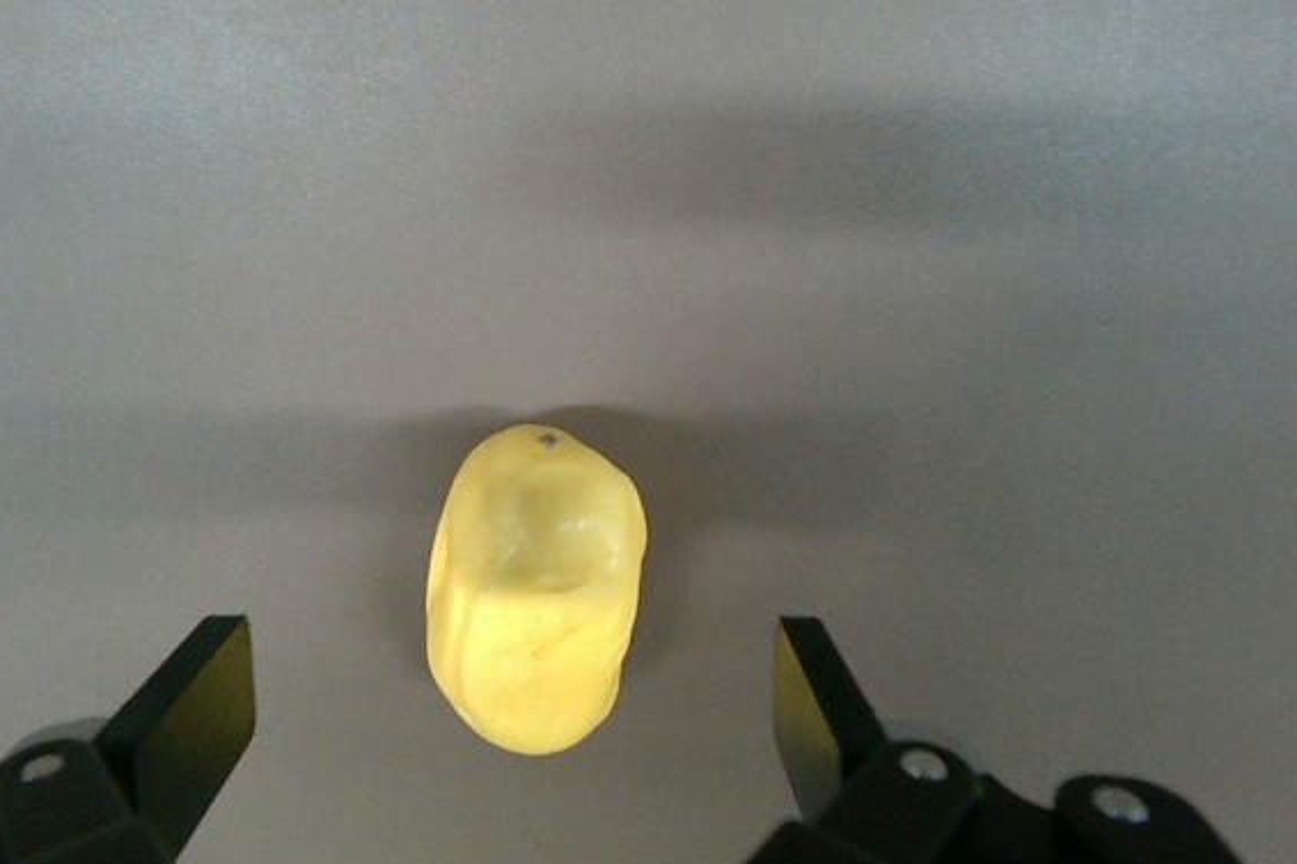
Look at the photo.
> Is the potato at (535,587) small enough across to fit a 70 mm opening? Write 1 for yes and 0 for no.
1
